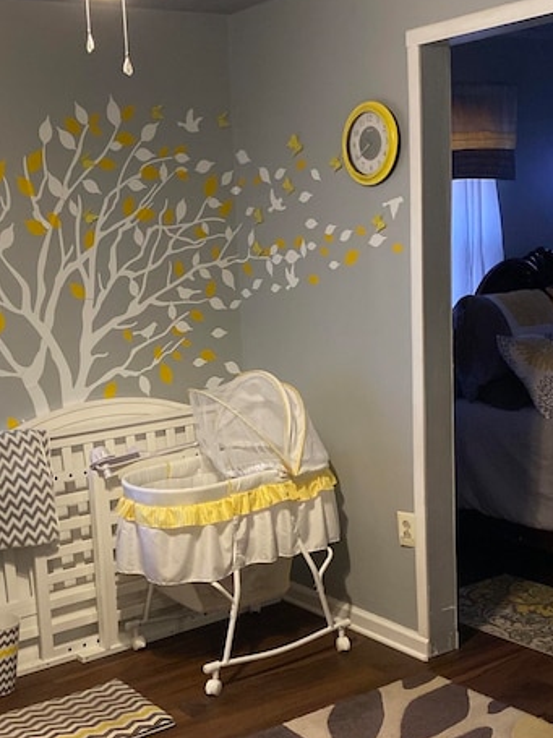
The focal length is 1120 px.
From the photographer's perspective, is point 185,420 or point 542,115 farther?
point 542,115

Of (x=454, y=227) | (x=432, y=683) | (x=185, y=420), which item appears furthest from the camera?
(x=454, y=227)

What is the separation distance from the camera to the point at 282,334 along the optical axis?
14.8 ft

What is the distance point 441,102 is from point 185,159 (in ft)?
3.64

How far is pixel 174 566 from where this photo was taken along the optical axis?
3.68m

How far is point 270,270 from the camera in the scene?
4.50 meters

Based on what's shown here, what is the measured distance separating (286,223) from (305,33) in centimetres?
70

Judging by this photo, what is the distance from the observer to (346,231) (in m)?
4.12

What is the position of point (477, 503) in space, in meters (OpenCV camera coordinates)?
(0.91, 0.62, 5.15)

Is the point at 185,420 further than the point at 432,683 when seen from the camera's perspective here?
Yes

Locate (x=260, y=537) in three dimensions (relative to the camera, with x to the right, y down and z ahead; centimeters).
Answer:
(-6, 58, 382)

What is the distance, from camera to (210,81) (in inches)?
178

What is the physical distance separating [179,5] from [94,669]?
98.4 inches

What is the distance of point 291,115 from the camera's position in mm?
4314

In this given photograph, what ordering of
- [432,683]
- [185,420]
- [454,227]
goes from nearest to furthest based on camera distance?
[432,683]
[185,420]
[454,227]

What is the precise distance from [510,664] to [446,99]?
6.37ft

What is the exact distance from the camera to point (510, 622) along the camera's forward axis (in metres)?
4.32

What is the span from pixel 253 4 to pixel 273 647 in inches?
96.3

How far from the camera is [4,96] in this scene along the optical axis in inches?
157

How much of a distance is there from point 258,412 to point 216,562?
61 cm

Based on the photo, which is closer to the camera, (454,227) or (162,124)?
(162,124)

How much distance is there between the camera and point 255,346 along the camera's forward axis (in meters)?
4.65

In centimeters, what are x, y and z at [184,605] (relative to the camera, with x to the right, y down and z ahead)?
(-35, 90, 417)
